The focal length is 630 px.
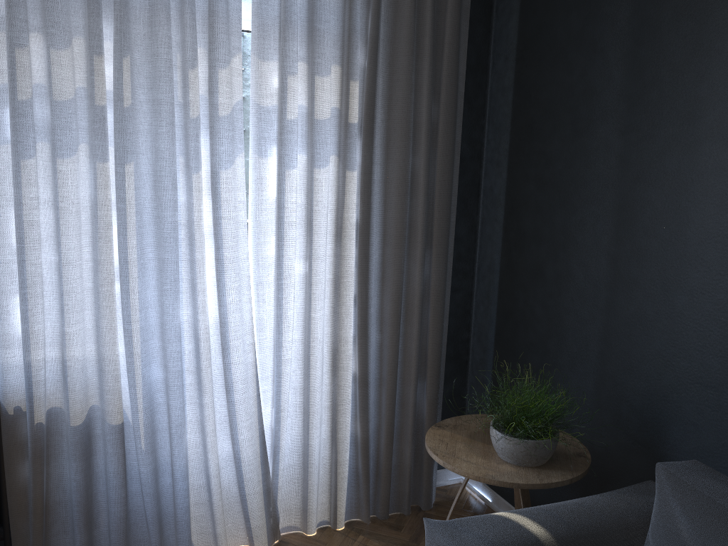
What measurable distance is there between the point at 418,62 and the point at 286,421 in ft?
5.21

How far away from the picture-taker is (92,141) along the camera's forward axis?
2.16m

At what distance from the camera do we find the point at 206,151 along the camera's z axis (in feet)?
7.71

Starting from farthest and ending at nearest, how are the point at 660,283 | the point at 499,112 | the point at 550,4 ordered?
the point at 499,112 → the point at 550,4 → the point at 660,283

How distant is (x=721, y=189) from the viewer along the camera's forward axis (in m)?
1.91

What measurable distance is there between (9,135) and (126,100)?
1.28ft

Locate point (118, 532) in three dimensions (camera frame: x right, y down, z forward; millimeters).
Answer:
(-936, 952, 2402)

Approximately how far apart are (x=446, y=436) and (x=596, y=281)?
2.68ft

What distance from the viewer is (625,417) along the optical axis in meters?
2.28

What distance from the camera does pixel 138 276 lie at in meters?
2.29

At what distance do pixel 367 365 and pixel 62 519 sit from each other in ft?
4.32

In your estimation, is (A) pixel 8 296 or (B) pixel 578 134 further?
(B) pixel 578 134

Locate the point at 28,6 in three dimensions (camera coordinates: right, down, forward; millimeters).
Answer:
(-1089, -895, 2043)

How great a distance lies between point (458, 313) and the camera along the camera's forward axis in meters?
3.13

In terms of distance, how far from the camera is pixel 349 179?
255cm

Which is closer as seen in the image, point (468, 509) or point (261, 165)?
point (261, 165)

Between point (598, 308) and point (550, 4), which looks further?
point (550, 4)

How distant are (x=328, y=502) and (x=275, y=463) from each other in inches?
14.3

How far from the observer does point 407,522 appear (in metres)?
2.89

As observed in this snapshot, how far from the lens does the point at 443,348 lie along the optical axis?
293 centimetres

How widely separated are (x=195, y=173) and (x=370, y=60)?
83cm

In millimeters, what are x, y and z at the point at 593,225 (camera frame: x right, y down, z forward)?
(873, -220, 2393)

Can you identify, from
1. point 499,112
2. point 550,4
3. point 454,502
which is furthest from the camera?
point 499,112
